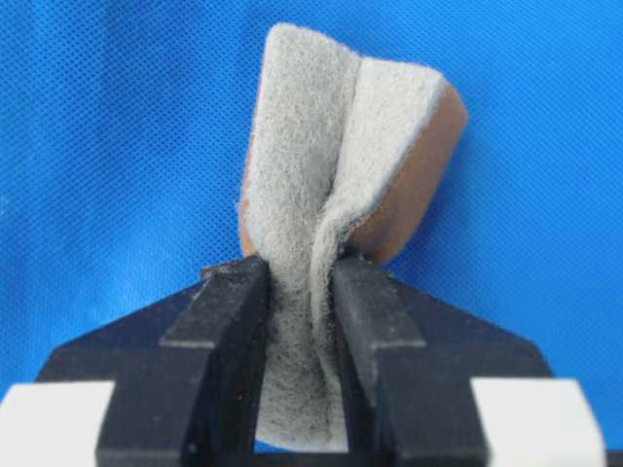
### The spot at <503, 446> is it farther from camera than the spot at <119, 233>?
no

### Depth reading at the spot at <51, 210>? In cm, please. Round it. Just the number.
14

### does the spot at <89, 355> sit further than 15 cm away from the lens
no

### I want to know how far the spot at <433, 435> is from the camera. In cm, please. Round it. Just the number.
7

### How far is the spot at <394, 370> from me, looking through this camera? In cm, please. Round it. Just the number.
8

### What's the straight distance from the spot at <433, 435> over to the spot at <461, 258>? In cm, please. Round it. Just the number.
9

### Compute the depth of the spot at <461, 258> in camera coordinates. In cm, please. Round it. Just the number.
15

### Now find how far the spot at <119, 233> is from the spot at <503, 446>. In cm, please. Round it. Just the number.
10

